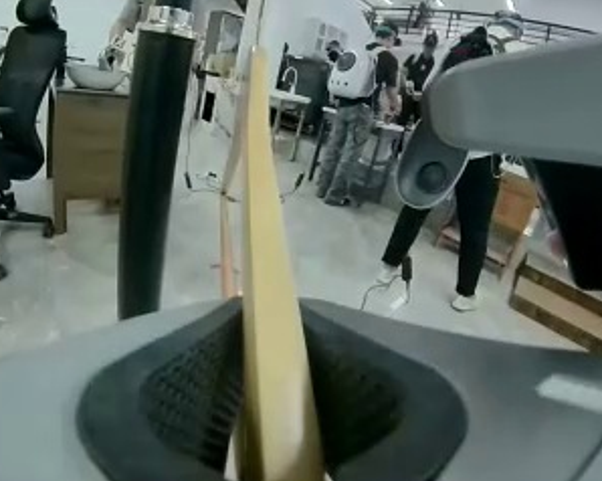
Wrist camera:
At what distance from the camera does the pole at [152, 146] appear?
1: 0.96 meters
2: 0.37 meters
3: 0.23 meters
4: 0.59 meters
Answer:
3: 0.23 meters
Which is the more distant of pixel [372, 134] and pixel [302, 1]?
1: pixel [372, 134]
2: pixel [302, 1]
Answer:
2: pixel [302, 1]
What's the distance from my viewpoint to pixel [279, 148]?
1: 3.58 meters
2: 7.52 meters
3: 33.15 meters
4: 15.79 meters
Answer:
1: 3.58 meters
